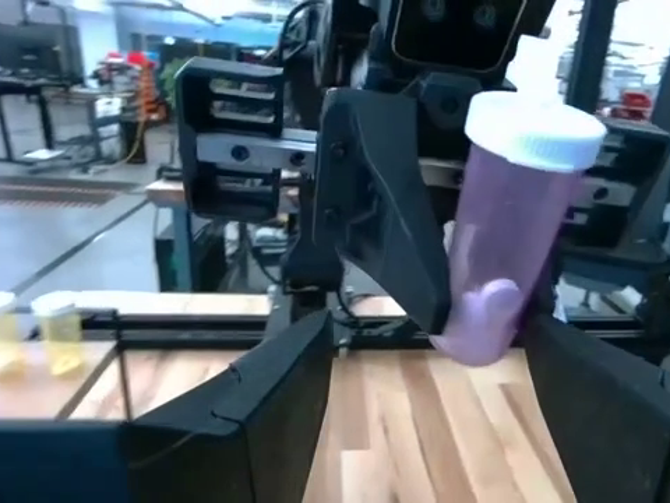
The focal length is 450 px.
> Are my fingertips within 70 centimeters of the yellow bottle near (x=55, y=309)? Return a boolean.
True
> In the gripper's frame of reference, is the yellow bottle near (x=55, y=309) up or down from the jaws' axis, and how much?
Down 9.8 centimeters
